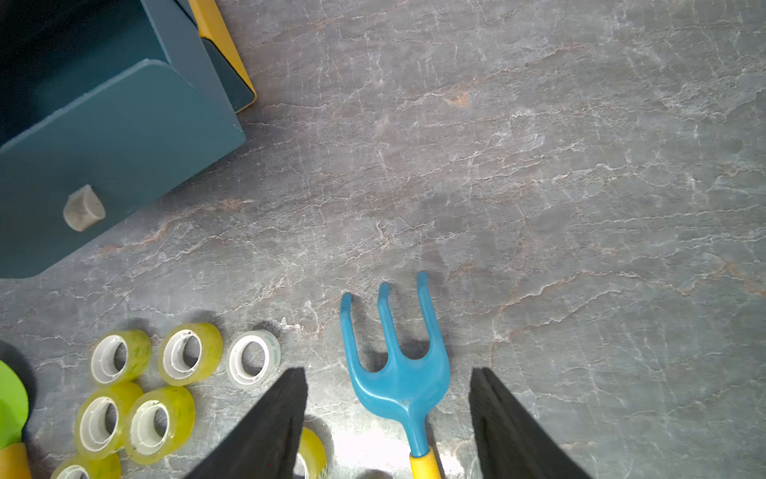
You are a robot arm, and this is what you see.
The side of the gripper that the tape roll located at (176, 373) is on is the left.
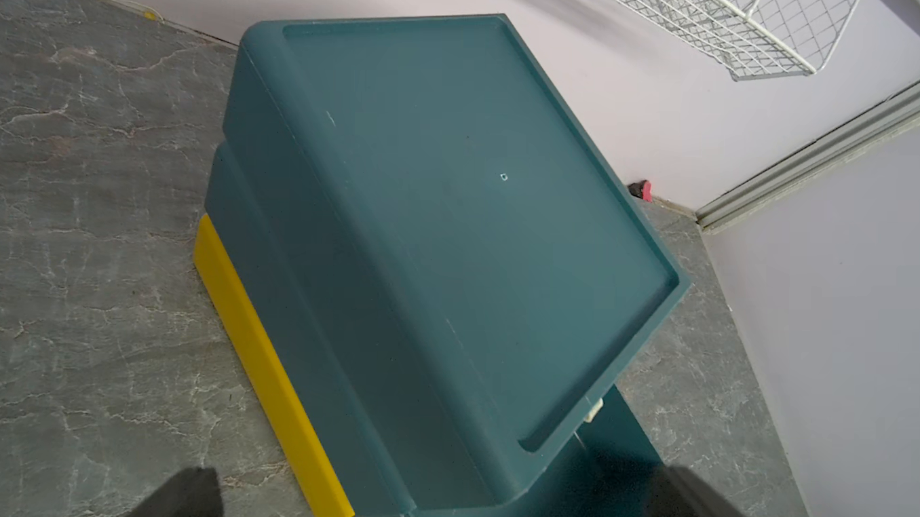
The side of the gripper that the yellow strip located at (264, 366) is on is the left.
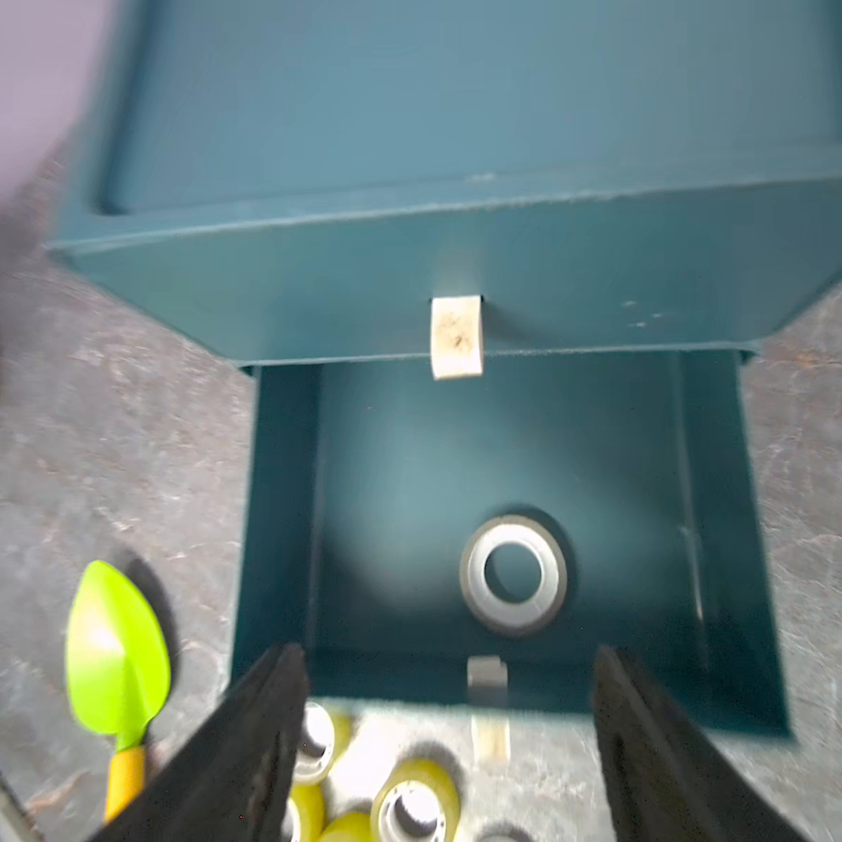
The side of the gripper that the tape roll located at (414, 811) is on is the left.
